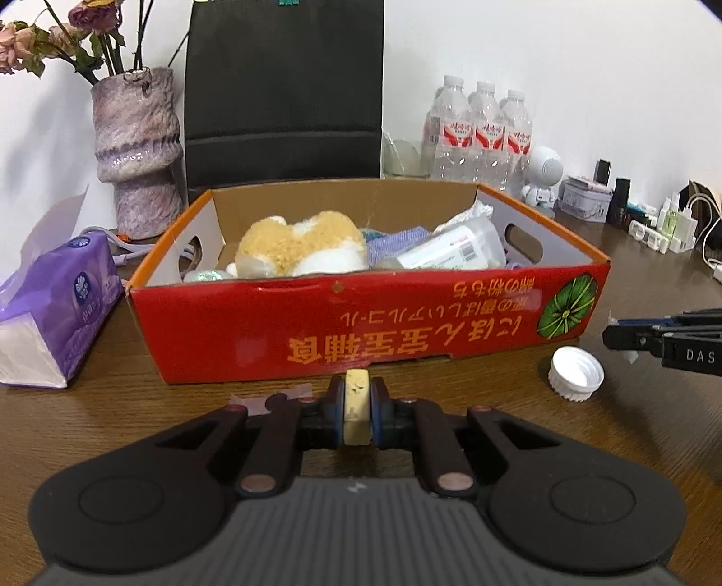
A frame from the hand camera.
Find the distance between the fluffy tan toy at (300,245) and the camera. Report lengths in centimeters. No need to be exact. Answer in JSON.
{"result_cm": 23}

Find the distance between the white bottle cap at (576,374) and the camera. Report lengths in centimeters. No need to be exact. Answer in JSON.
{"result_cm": 19}

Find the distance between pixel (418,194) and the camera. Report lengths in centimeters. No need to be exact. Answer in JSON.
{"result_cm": 38}

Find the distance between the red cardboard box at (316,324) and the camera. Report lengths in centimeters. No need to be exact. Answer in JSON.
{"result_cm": 18}

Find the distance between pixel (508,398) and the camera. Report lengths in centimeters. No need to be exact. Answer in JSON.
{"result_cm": 19}

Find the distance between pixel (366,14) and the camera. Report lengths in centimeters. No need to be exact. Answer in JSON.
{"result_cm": 30}

